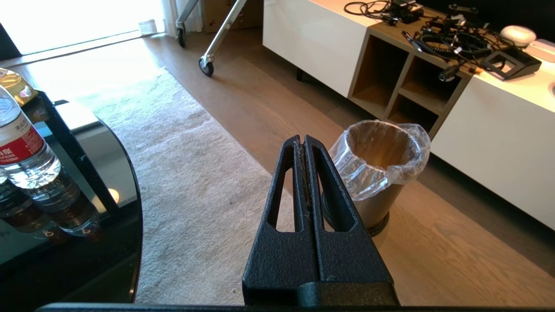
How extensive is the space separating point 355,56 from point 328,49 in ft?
0.494

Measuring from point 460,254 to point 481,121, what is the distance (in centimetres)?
41.1

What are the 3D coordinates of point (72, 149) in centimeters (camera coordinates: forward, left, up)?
(47.9, 34.4, 2.2)

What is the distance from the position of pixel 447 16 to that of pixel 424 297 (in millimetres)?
1003

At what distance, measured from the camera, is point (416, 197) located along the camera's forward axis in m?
1.019

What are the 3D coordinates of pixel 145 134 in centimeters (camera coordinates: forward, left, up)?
(116.0, 53.7, 11.6)

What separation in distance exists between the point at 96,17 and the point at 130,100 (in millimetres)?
784

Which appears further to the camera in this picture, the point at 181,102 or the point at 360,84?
the point at 181,102

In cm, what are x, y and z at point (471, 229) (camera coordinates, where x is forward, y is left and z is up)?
(94.1, -64.5, -22.3)

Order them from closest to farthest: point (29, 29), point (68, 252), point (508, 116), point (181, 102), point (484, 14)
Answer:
point (68, 252) < point (508, 116) < point (484, 14) < point (181, 102) < point (29, 29)

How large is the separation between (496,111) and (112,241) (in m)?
0.965

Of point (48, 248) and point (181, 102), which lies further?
point (181, 102)

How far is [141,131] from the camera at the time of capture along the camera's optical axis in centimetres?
117.1

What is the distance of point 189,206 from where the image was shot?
0.939 meters

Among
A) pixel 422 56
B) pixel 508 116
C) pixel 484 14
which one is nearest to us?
pixel 508 116

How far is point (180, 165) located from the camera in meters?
1.052

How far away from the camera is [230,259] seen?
2.710 feet

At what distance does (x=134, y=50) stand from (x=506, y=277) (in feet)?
6.449

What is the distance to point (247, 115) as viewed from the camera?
1288 millimetres

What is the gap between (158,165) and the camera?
3.444ft

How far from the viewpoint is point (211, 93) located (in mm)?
1393

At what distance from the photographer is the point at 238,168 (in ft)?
3.485

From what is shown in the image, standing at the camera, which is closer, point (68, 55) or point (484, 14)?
point (484, 14)
